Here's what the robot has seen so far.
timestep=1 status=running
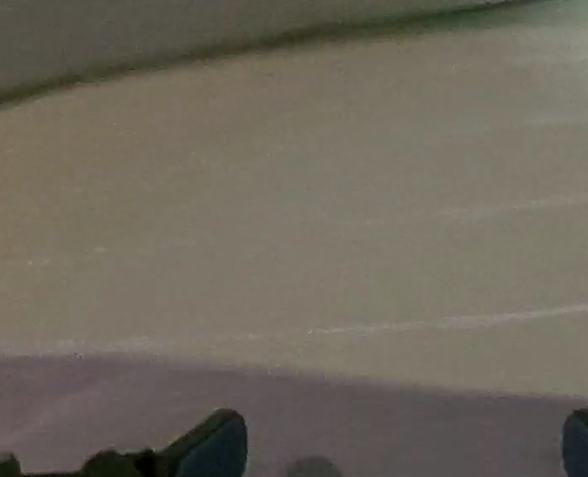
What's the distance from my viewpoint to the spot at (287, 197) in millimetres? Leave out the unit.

237

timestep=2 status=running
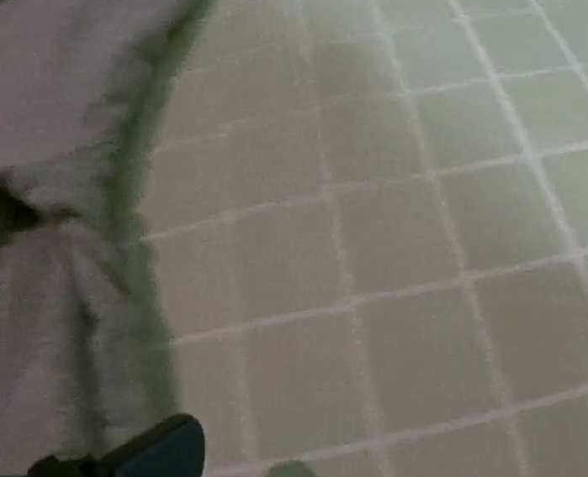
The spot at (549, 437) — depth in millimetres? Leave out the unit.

154

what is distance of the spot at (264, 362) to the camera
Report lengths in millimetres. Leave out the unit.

188

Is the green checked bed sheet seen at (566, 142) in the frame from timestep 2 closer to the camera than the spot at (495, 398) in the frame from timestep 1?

No.

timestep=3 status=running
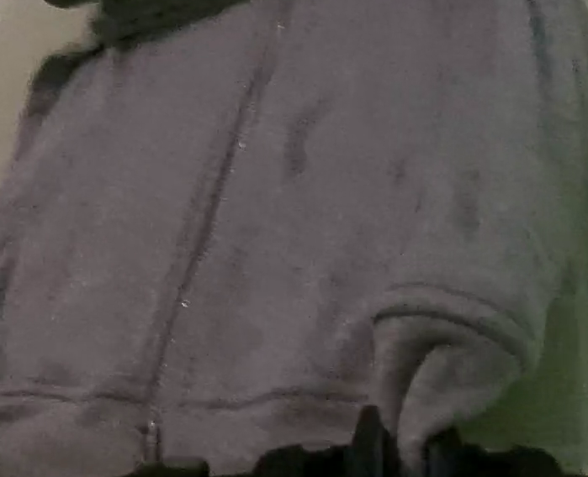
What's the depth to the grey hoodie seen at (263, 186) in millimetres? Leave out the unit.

257

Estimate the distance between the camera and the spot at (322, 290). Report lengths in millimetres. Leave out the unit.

197

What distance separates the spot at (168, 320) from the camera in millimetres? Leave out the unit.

228

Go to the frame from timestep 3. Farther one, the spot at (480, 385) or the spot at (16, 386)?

spot at (16, 386)

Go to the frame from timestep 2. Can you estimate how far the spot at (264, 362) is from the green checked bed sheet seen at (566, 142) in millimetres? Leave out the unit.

135

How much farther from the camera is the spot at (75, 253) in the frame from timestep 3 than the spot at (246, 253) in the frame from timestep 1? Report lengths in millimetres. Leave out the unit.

73

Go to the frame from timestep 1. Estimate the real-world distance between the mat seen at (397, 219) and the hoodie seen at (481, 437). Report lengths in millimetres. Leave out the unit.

86

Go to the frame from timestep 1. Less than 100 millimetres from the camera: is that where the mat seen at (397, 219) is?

No.

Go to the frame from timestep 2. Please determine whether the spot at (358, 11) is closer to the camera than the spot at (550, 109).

No.

